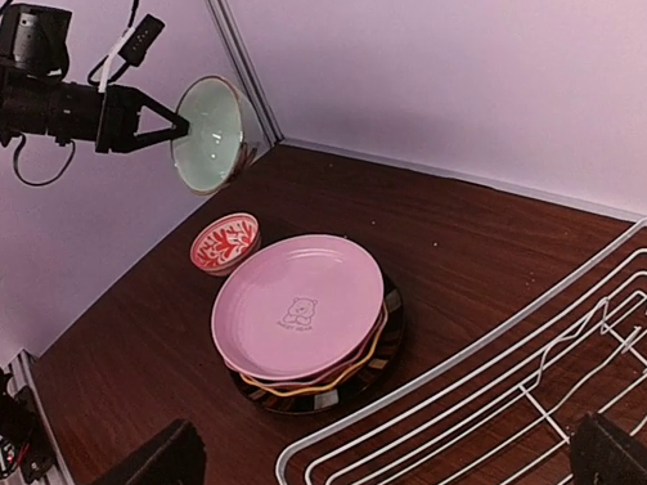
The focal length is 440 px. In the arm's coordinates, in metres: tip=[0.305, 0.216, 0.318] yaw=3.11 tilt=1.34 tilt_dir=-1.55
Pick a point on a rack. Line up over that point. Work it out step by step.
Rack: pixel (637, 341)
Spot straight below the gripper: below the image
Offset right in the image ≈ 0.195 m
Offset up in the image ≈ 0.189 m
Image right, in the arm's axes = (cos(yaw), sin(yaw)) = (cos(3.11), sin(3.11)) = (-1.000, 0.032)
Image up, in the arm's axes = (-sin(yaw), cos(yaw)) = (-0.032, -1.000)
Move = offset right × image right + offset up × image up = 0.195 × (-1.000, 0.032) + 0.189 × (-0.032, -1.000) = (-0.201, -0.183) m
Goal = tip + move = (0.305, 0.216) + (-0.201, -0.183) = (0.104, 0.033) m
Length of the move = √((-0.201)² + (-0.183)²) = 0.272 m
Lined up already (within 0.02 m)? 0.272 ≥ 0.02, so no
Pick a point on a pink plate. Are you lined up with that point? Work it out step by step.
Pink plate: pixel (300, 305)
Spot straight below the gripper: below the image
Offset right in the image ≈ -0.160 m
Offset up in the image ≈ 0.282 m
Image right, in the arm's axes = (cos(yaw), sin(yaw)) = (cos(3.11), sin(3.11)) = (-1.000, 0.032)
Image up, in the arm's axes = (-sin(yaw), cos(yaw)) = (-0.032, -1.000)
Move = offset right × image right + offset up × image up = -0.160 × (-1.000, 0.032) + 0.282 × (-0.032, -1.000) = (0.151, -0.287) m
Goal = tip + move = (0.305, 0.216) + (0.151, -0.287) = (0.456, -0.071) m
Length of the move = √(0.151² + (-0.287)²) = 0.324 m
Lined up (within 0.02 m)? 0.324 ≥ 0.02, so no
